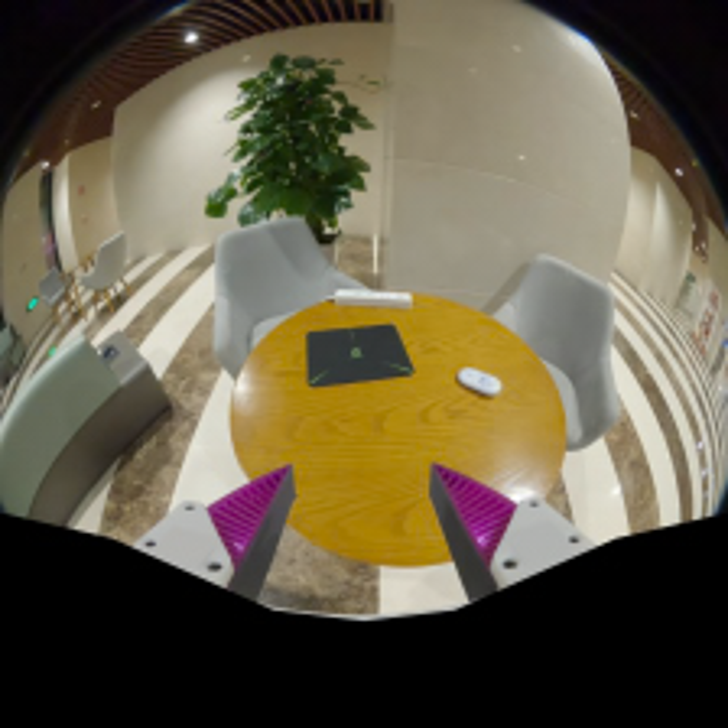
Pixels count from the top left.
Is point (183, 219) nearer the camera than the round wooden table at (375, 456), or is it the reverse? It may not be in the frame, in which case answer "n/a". The round wooden table at (375, 456)
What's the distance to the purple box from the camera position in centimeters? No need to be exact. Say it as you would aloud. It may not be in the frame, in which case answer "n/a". n/a
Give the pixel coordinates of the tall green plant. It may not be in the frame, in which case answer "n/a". (294, 138)
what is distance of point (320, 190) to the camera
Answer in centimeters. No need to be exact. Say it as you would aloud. One hundred forty-six centimetres
